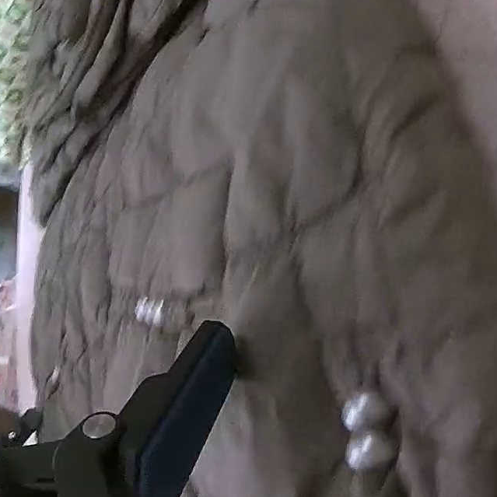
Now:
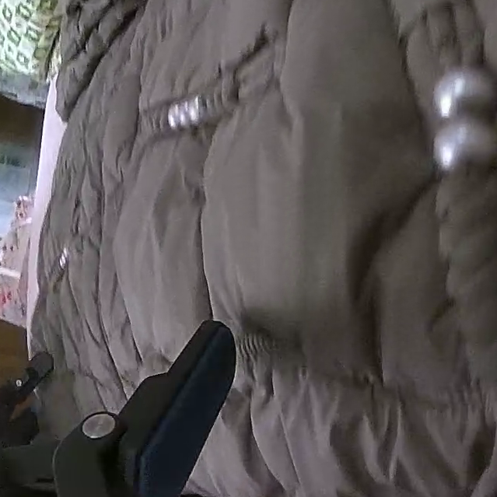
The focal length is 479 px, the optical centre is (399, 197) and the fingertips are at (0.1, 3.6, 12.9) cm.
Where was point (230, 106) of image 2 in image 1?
[189, 331]
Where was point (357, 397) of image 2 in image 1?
out of view
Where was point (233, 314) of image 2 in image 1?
out of view
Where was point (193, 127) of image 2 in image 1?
[158, 328]
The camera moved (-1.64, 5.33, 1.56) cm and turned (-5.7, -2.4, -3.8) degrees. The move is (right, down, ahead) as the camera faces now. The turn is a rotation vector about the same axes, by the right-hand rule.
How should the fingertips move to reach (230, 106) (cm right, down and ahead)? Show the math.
Match in image 1: (189, 331)
Lens distortion: too large to triangulate
Depth by eye: about 13.8 cm
Right of the camera: about -5.1 cm
Down from the camera: about -2.8 cm
Offset = (right, down, depth) - fingertips = (-5.1, -2.8, 13.8) - (0.1, 3.6, 12.9) = (-5.2, -6.4, 0.9) cm
Would closing now pinch that exact spot? no
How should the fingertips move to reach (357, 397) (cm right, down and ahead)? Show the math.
Match in image 1: out of view, so can't triangulate
Depth by eye: about 9.5 cm
Right of the camera: about -0.9 cm
Down from the camera: about 4.2 cm
Offset = (right, down, depth) - fingertips = (-0.9, 4.2, 9.5) - (0.1, 3.6, 12.9) = (-1.0, 0.6, -3.4) cm
Would closing now pinch that exact spot? maybe
